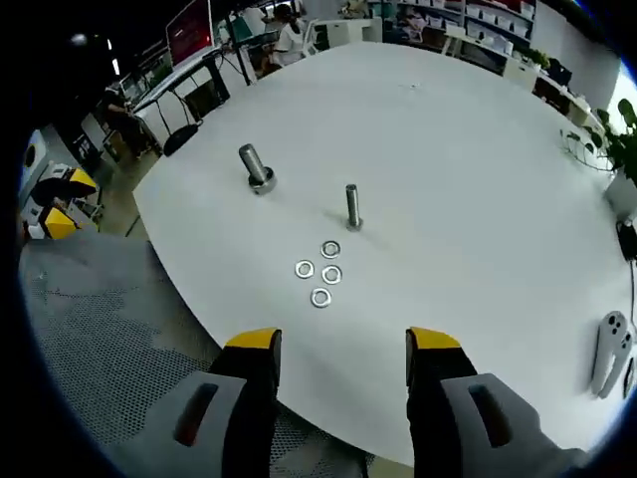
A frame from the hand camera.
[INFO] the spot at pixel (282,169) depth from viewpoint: 27.7 centimetres
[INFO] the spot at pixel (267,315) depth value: 18.8 centimetres
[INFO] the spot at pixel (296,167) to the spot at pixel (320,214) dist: 9.1 centimetres
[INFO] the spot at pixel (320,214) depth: 23.3 centimetres
